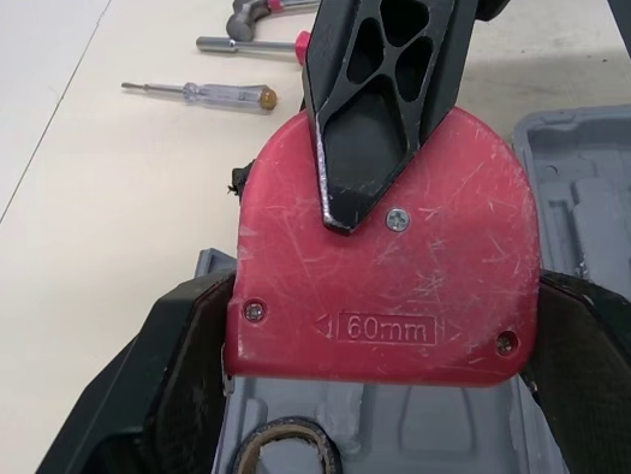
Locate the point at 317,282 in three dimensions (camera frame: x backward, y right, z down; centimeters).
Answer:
(-8.6, 0.1, 0.8)

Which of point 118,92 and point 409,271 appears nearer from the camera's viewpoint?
point 409,271

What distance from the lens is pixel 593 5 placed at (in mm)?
284

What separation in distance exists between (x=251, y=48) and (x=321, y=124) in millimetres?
287

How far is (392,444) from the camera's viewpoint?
0.593ft

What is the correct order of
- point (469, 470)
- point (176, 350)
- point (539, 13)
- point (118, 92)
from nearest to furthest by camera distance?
point (176, 350) → point (469, 470) → point (539, 13) → point (118, 92)

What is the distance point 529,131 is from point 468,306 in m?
0.171

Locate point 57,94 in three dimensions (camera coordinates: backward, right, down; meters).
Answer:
(-0.389, -0.211, -0.117)

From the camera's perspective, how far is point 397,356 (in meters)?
0.084

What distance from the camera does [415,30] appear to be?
0.272 ft

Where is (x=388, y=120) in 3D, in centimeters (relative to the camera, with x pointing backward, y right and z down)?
(-8.5, 1.3, -2.1)

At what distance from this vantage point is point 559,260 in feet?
0.626

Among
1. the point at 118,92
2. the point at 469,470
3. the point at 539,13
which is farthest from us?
the point at 118,92

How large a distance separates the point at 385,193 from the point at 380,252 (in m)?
0.011

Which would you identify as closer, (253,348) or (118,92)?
(253,348)

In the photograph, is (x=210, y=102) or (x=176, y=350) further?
(x=210, y=102)

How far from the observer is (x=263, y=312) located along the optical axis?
0.086 meters

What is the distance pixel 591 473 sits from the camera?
71 millimetres

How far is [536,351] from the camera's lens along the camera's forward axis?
8.8 cm

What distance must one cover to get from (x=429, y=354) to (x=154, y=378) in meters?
0.047

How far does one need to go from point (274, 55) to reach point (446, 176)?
0.282m

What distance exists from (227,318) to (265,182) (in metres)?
0.026

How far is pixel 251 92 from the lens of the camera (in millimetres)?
307
